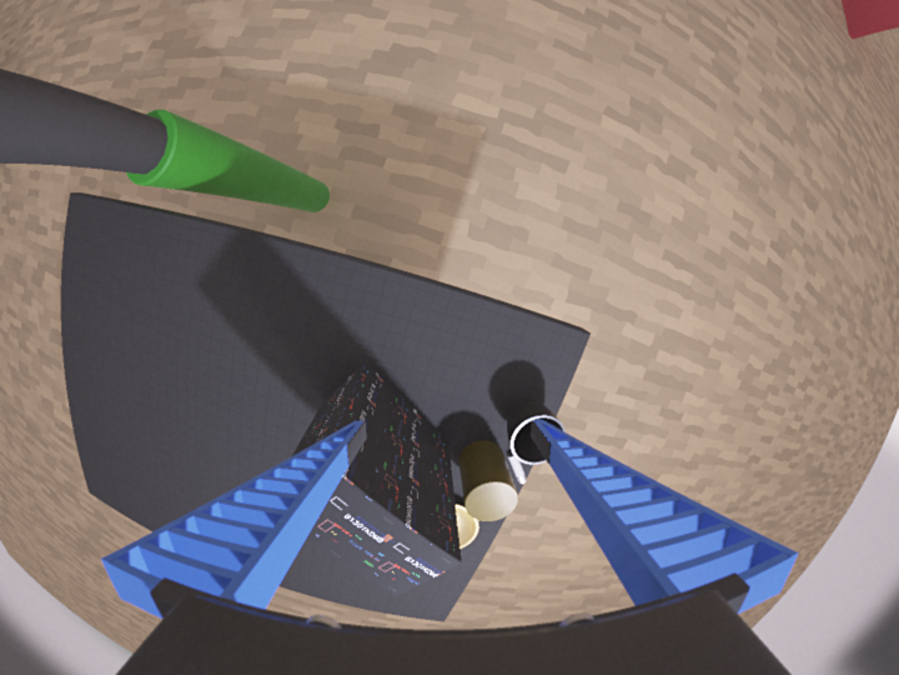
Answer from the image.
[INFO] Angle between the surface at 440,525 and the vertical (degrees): 0
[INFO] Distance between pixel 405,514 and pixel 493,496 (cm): 13.3
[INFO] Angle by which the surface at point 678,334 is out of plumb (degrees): 90
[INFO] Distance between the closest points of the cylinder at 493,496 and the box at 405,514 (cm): 2.0
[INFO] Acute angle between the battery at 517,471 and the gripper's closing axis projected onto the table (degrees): 68
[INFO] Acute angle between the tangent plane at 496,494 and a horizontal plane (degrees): 0
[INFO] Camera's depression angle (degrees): 74
